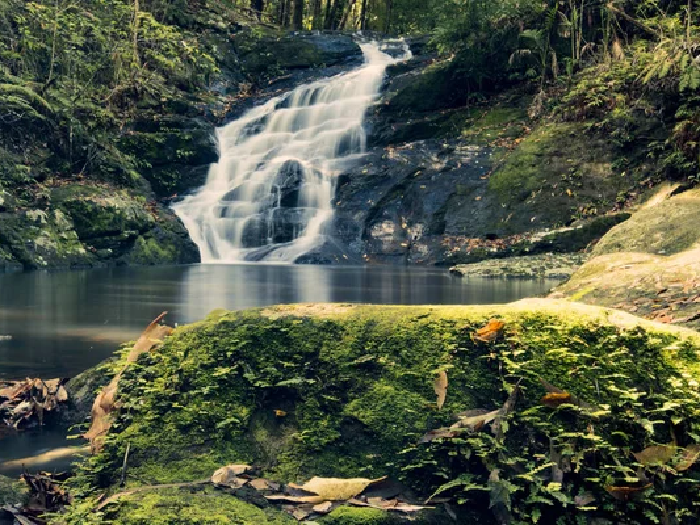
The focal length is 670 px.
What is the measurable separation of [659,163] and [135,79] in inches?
654

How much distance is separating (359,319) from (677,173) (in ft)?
51.7

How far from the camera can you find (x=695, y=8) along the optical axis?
18.8 m

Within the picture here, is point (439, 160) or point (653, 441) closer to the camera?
point (653, 441)

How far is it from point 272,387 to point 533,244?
48.8ft

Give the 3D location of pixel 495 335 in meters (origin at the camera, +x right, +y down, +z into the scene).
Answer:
(0.60, 0.30, 2.73)

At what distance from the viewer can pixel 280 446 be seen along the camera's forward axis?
104 inches

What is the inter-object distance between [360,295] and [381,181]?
9.96 metres

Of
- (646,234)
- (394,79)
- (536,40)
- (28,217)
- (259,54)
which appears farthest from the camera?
(259,54)

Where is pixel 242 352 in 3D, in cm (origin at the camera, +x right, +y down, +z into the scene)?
(-47, 40, 294)

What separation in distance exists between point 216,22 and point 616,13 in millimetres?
18019

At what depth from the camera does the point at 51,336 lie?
7547mm

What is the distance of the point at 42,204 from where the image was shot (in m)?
16.8

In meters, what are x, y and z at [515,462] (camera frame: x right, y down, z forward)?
(0.58, 0.71, 2.36)

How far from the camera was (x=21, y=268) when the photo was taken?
51.4ft

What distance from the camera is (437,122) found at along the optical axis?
22459 mm

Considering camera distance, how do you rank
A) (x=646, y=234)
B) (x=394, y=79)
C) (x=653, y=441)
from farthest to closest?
(x=394, y=79)
(x=646, y=234)
(x=653, y=441)

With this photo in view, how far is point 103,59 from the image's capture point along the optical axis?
21.6m

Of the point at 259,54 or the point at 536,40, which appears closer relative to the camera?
the point at 536,40

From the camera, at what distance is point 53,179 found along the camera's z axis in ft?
60.2

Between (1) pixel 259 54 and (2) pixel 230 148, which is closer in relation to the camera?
(2) pixel 230 148

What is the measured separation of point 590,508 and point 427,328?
38.3 inches

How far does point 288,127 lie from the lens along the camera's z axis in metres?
24.1
